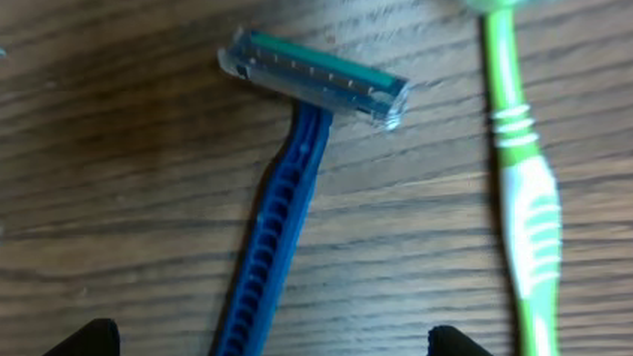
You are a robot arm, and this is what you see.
Input: Any idea how far the surface at (475, 47) is from the surface at (567, 121)?
a: 0.066 metres
b: 0.135 metres
c: 0.275 metres
d: 0.033 metres
Output: d
Input: If I drew a straight line from the surface at (59, 196) to the surface at (443, 346), how long would it be?
a: 0.164 metres
b: 0.102 metres
Output: b
Input: Determine whether the surface at (41, 286) is positioned farther from the camera than the surface at (443, 346).
a: No
b: Yes
Output: b
